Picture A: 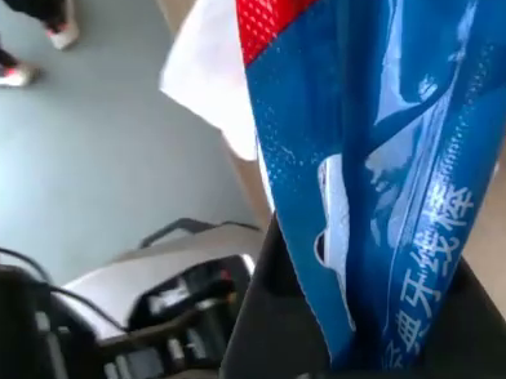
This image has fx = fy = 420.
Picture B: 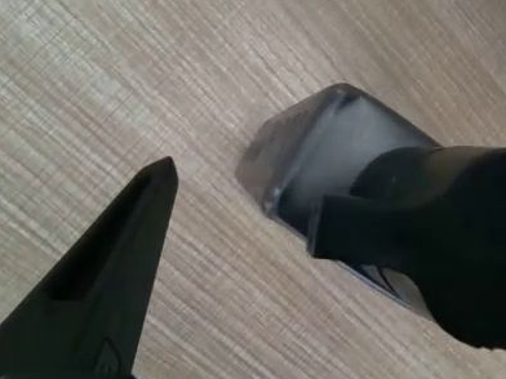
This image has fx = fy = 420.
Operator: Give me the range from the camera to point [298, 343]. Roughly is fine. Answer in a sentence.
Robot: The depth is 189 mm.
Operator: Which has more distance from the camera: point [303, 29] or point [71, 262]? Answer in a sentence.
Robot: It would be point [303, 29].
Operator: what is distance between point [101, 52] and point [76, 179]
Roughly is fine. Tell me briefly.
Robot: Close to 51 mm.
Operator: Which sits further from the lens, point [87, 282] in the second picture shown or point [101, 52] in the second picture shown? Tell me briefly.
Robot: Point [101, 52] in the second picture shown, I'd say.
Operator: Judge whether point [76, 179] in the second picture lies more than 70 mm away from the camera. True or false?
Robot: True.
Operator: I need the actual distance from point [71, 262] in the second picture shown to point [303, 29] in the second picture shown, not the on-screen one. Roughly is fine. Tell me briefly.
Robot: Estimated: 137 mm.
